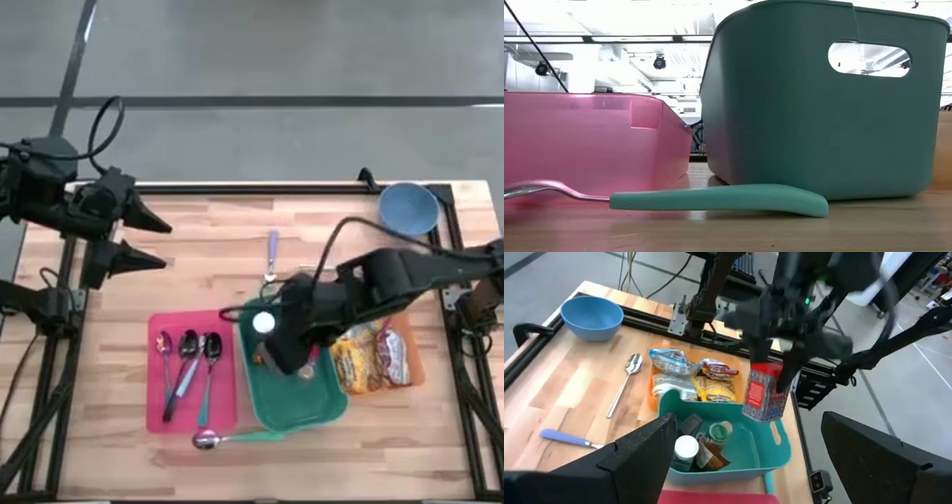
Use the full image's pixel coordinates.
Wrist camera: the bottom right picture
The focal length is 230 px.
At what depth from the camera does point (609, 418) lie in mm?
525

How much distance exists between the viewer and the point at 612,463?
0.061 meters

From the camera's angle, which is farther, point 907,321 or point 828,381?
point 907,321

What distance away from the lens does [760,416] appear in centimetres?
34.7

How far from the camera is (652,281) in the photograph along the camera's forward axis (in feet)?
8.213

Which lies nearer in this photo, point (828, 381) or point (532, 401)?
point (532, 401)

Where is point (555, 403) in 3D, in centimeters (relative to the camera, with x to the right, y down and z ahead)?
(-38.0, 5.6, 50.6)

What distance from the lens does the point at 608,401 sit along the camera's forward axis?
1.807ft

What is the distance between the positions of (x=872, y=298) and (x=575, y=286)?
17.128 feet

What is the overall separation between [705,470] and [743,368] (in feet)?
1.311

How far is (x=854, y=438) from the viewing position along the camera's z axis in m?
0.082

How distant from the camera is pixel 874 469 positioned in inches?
2.87

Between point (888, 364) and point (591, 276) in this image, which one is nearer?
point (591, 276)

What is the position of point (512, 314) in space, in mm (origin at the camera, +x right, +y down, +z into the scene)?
(-1541, -454, 1660)

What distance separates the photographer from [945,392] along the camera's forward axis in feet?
10.783

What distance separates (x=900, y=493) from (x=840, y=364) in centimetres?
96.3

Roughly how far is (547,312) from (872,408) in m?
3.156
